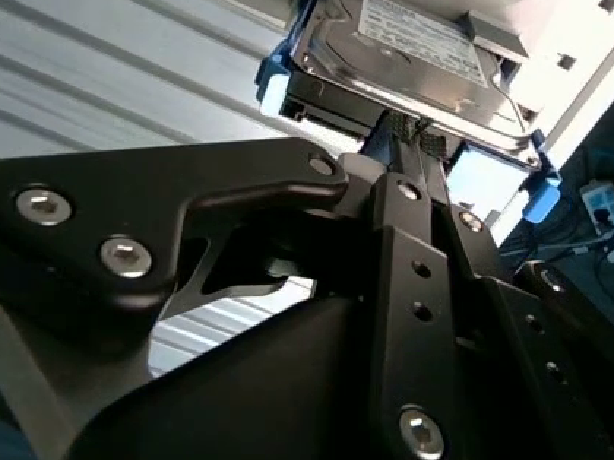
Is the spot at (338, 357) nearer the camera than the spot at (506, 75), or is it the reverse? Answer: The spot at (338, 357)
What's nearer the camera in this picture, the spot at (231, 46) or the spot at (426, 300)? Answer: The spot at (426, 300)
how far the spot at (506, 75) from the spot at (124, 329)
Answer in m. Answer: Around 0.281 metres
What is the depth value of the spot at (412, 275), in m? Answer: Around 0.092 metres
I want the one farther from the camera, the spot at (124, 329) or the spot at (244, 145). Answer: The spot at (244, 145)
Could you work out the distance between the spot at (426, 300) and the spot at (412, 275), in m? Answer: Around 0.006 metres
